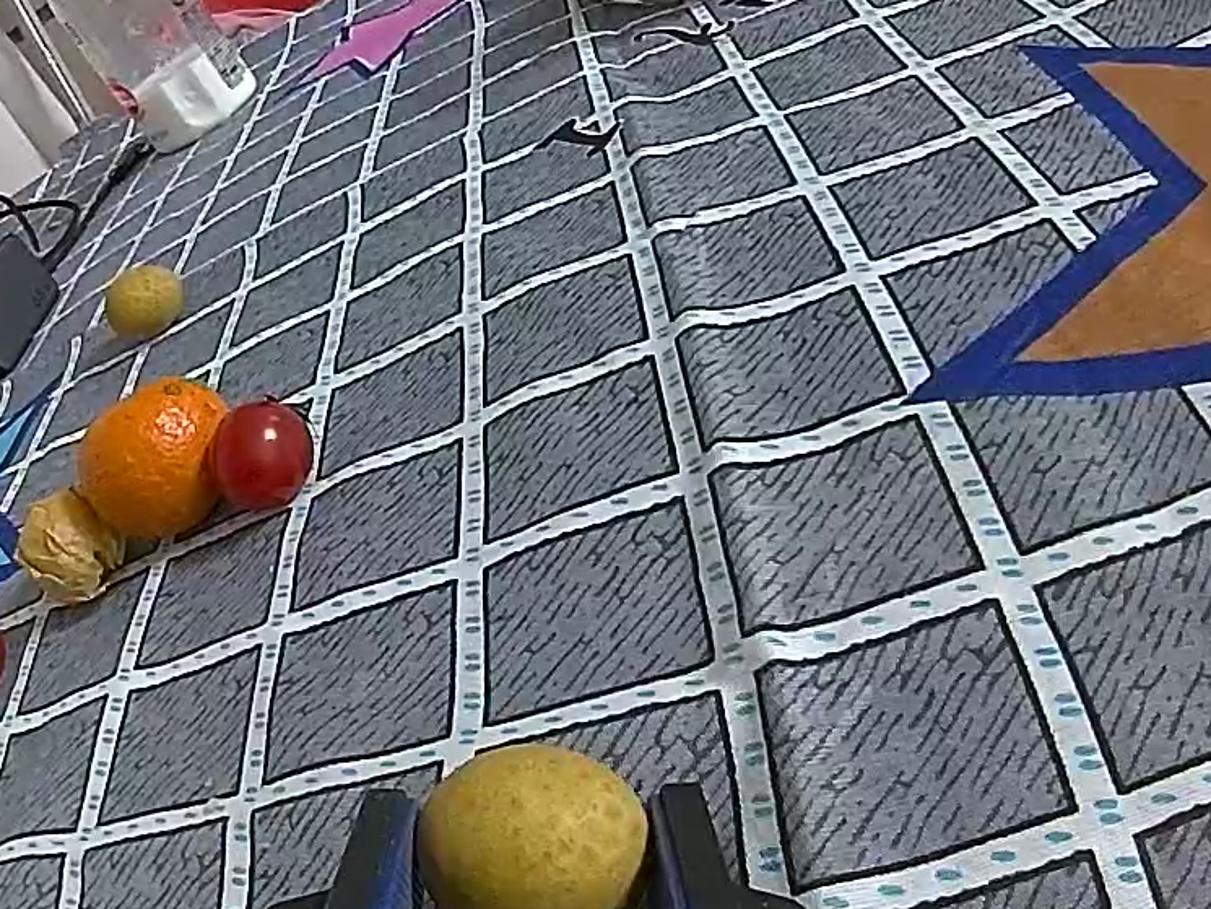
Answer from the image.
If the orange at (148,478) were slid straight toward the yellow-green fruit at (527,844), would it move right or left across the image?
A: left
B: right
B

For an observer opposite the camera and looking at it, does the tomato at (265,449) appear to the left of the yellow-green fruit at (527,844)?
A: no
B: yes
A

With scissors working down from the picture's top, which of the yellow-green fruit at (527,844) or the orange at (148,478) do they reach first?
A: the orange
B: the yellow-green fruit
A

